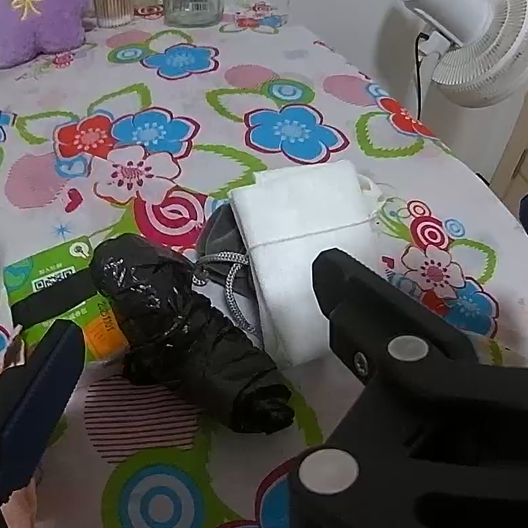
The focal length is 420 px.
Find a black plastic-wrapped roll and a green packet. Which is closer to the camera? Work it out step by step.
Black plastic-wrapped roll: pixel (185, 330), depth ≈ 16.6 cm
Green packet: pixel (50, 276), depth ≈ 19.3 cm
Compare the depths: 16.6 < 19.3
Answer: black plastic-wrapped roll
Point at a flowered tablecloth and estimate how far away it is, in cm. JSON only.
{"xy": [164, 148], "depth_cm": 30.7}
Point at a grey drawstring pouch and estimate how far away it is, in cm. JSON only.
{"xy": [225, 255], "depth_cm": 19.2}
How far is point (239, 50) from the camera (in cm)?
43.5
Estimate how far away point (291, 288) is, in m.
0.17
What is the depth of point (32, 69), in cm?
43.2
